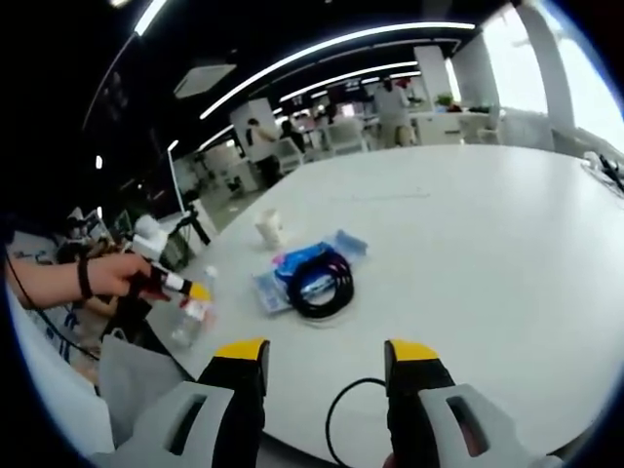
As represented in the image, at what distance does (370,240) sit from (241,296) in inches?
11.46

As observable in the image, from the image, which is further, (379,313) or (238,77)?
(238,77)

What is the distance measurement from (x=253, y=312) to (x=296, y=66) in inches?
198.35

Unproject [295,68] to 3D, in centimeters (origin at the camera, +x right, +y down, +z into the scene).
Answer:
(-58.3, -391.3, 335.6)

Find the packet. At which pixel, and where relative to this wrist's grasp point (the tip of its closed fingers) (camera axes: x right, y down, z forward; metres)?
(301, 257), offset (-0.050, -0.028, 0.263)

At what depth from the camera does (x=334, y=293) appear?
313 mm

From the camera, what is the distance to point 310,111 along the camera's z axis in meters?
3.124

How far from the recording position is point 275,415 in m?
0.185

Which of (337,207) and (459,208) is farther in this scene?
(337,207)

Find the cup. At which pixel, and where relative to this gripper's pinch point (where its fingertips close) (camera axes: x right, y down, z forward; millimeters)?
(268, 227), offset (-135, -92, 339)

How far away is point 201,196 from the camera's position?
4.558m

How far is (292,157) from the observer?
283.7 cm

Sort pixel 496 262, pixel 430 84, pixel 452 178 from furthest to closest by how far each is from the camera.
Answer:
pixel 430 84 > pixel 452 178 > pixel 496 262

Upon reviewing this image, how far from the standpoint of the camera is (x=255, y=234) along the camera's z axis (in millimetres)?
615

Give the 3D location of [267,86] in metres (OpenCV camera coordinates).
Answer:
(-1.285, -3.724, 3.712)

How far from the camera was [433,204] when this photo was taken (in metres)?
0.446

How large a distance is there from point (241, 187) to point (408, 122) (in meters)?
3.483

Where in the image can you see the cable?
(322, 283)

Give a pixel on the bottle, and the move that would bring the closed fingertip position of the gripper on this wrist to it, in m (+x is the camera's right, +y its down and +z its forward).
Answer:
(192, 314), offset (-0.249, 0.075, 0.182)

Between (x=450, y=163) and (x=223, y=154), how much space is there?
16.930ft

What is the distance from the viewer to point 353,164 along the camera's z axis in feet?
2.997

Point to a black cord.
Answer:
(353, 410)
